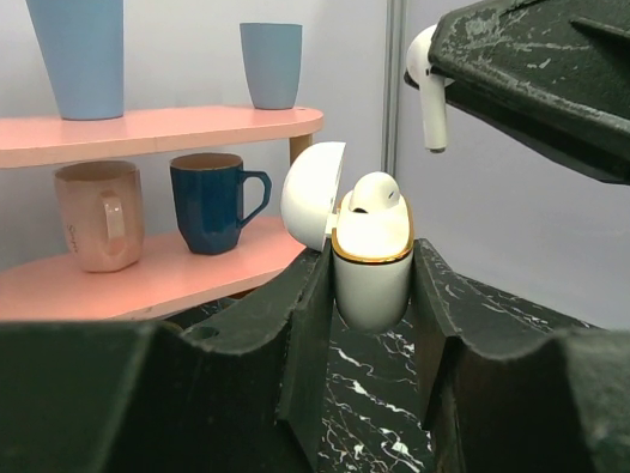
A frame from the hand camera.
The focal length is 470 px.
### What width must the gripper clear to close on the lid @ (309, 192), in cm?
Around 1.4 cm, I'd say.

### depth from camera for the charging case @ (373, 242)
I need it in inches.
Around 4.7 in.

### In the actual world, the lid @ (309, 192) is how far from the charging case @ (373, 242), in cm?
2.1 cm or so.

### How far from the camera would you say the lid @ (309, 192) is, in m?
About 0.121 m.

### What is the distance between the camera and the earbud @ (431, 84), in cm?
Approximately 11.3 cm.

